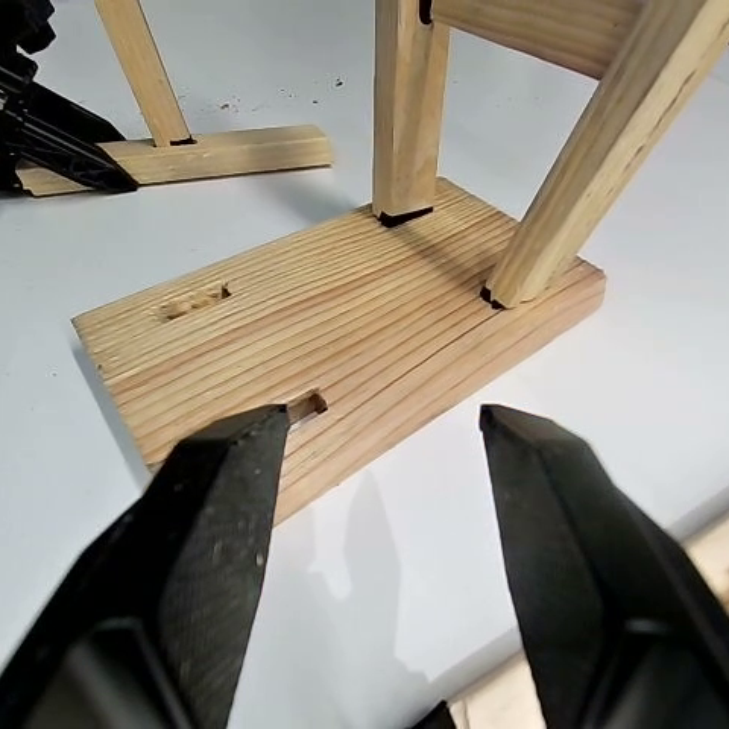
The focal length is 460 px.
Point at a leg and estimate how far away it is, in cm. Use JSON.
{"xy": [678, 38], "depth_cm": 12.0}
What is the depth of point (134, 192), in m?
0.295
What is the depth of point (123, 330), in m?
0.193
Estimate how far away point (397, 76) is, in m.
0.196
